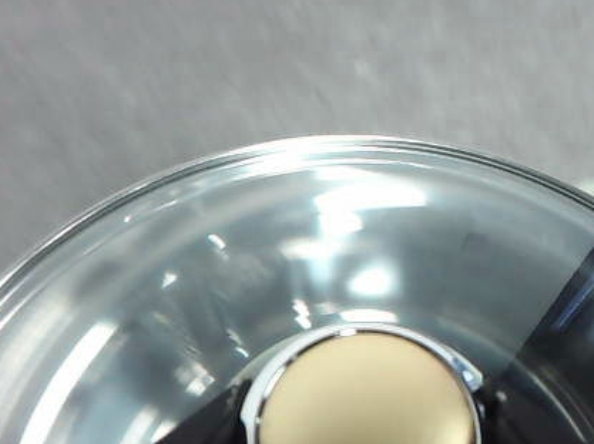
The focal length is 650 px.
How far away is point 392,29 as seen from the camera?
0.482 meters

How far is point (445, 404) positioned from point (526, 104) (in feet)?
1.240

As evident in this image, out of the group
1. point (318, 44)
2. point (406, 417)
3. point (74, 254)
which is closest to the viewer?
point (406, 417)

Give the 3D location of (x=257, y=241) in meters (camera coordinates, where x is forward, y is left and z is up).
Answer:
(0.187, 0.011, -0.006)

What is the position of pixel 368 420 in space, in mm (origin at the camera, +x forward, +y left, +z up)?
(100, -11, -31)

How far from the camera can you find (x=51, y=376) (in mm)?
168

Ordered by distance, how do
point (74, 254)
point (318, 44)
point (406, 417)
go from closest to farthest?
1. point (406, 417)
2. point (74, 254)
3. point (318, 44)

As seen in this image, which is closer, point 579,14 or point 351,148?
point 351,148

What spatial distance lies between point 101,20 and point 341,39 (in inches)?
6.78

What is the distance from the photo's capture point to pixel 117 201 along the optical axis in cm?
17.7

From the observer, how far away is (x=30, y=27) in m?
0.495

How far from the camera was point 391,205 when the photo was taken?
0.187 metres

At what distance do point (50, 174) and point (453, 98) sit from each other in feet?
0.864

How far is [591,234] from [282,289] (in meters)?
0.089

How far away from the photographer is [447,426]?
0.098 meters

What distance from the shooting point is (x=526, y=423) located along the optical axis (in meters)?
0.101

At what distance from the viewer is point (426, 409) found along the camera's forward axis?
100mm

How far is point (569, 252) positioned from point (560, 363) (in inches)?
1.24

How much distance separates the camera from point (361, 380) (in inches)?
4.07

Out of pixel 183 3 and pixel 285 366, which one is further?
pixel 183 3

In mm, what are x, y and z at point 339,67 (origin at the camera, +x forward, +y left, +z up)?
(461, -30, 108)

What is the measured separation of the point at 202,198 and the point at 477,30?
362 millimetres

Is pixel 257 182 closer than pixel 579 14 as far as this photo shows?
Yes
